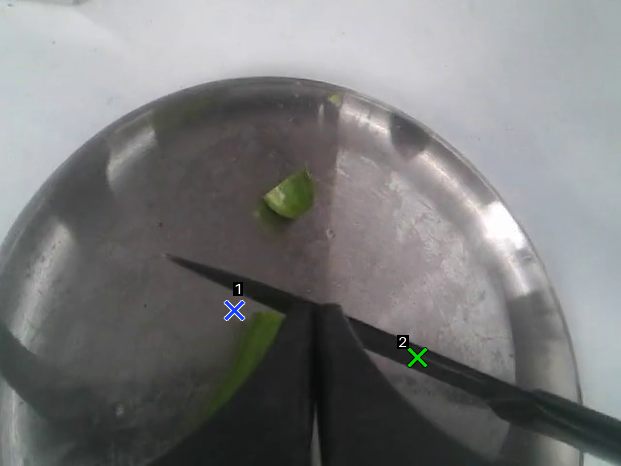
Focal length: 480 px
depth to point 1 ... 197 mm
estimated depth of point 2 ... 223 mm
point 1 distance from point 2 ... 90 mm
